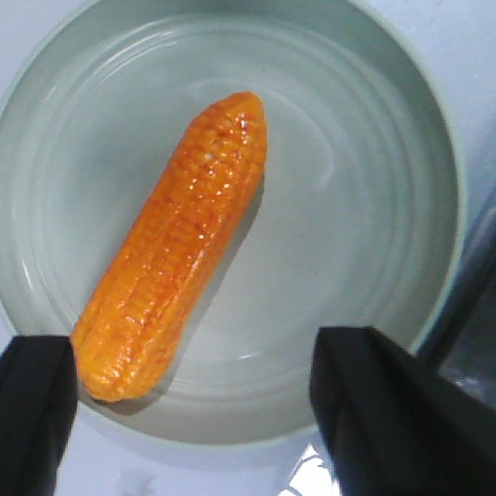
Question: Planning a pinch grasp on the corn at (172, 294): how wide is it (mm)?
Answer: 36 millimetres.

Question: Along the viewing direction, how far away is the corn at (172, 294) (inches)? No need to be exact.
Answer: 8 inches.

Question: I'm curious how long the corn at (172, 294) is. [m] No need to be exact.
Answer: 0.13 metres.

